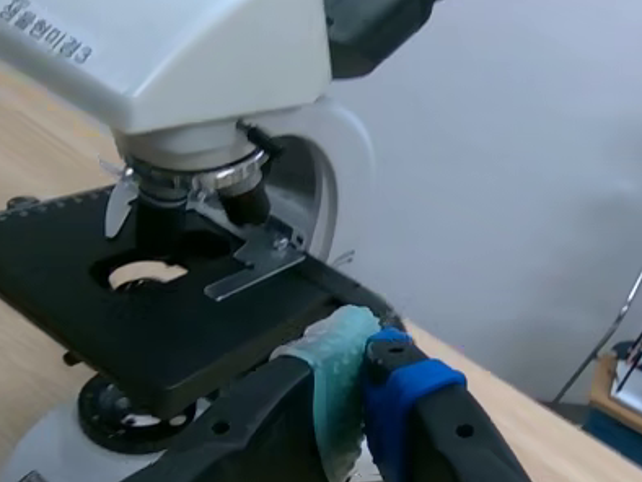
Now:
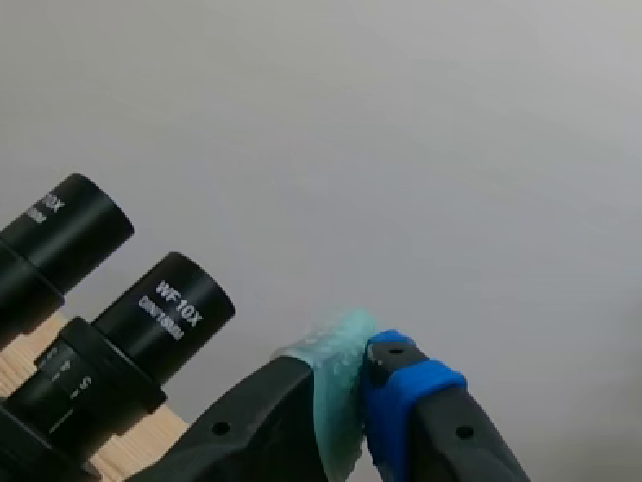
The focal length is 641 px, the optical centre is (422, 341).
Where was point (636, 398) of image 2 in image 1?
[572, 289]
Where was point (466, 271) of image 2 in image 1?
[439, 158]
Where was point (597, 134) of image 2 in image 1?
[560, 39]
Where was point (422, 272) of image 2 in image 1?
[401, 157]
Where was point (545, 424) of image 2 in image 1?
[493, 311]
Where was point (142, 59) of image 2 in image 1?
out of view
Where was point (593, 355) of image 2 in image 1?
[540, 246]
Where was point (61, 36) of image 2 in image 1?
out of view
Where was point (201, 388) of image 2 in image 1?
hidden
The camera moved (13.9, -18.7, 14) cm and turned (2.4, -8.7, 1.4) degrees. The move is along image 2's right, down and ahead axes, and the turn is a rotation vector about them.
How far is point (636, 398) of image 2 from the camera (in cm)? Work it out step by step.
Same point in image 1: (572, 289)
Lens distortion: small
Corrected for the turn = (572, 289) rotated by (-2.4, 8.7, -1.4) degrees = (678, 309)
Shift in y = 309 - 398 = -89 px
Pixels from centre = 309 - 341 = -32 px
Depth = (focal length · move down - pixels from centre · move ahead) / shift = (641 · (-18.7) - (-32) · 14) / (-89) = (-11986.7 - (-448)) / (-89) = -11538.7 / (-89) = 129.6 cm
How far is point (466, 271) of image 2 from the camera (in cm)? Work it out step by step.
Same point in image 1: (439, 158)
Lens distortion: small
Corrected for the turn = (439, 158) rotated by (-2.4, 8.7, -1.4) degrees = (533, 183)
Shift in y = 183 - 271 = -88 px
Pixels from centre = 183 - 341 = -158 px
Depth = (focal length · move down - pixels from centre · move ahead) / shift = (641 · (-18.7) - (-158) · 14) / (-88) = (-11986.7 - (-2212)) / (-88) = -9774.7 / (-88) = 111.1 cm
